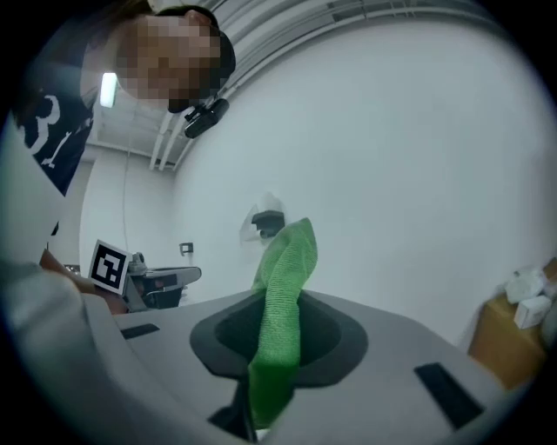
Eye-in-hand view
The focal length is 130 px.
1. Give me the range from the camera to the cloth at [280, 295]. Tell me briefly.
Maybe 9.3 cm.
2. Who's closer to the camera, pixel [298, 150] or pixel [283, 263]? Answer in a sentence.
It's pixel [283, 263].
3. does pixel [233, 214] sit further than 43 cm away from the lens
Yes
4. What's the camera depth reading for pixel [194, 168]? Tell me briefly.
About 150.8 cm.
5. What depth does the camera see pixel [262, 235] at? Tell me briefly.
Approximately 56.4 cm.
6. Distance of pixel [373, 299] from the lens? Tell me briefly.
35.5 cm, roughly.
7. Camera-to-pixel [374, 152] range? Tell me briefly.
Depth: 37.6 cm.
